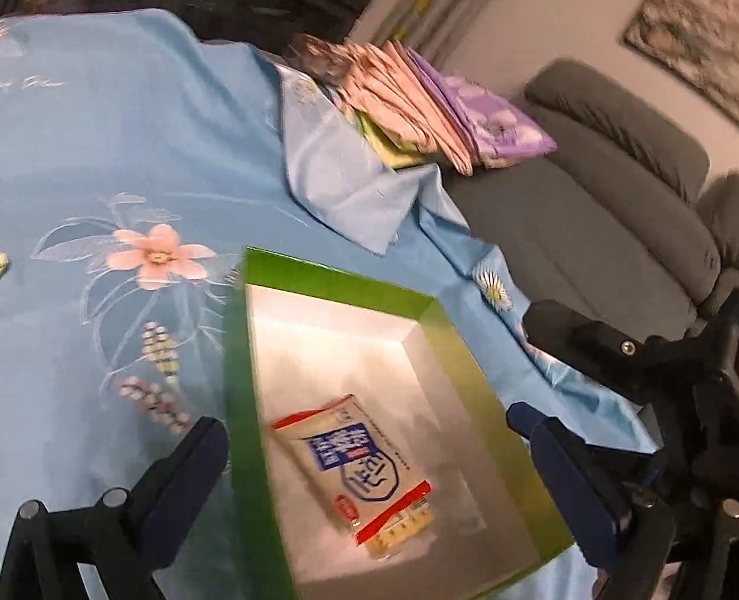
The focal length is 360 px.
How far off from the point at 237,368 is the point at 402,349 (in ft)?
0.679

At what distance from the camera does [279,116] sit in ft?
1.611

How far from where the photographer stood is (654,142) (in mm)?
639

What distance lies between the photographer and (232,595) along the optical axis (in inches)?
5.37

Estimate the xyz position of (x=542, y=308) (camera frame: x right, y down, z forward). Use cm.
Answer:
(6.4, 0.3, 12.4)

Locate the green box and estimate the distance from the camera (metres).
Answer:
(241, 404), 0.192 metres

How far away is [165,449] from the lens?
0.184 m

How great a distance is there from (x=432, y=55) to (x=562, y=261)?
93.9cm

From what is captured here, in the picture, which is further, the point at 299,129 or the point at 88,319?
the point at 299,129

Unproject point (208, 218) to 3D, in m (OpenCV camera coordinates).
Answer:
(-0.191, -0.098, 0.391)

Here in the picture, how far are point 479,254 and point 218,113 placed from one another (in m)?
0.469

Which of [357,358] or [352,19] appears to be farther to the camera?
[352,19]

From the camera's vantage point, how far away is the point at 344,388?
0.995 ft

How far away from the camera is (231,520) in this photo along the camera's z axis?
0.173 m

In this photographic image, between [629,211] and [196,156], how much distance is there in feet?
2.807

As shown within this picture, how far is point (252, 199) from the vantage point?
18.91 inches

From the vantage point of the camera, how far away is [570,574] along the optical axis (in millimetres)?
237

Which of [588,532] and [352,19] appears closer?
[588,532]
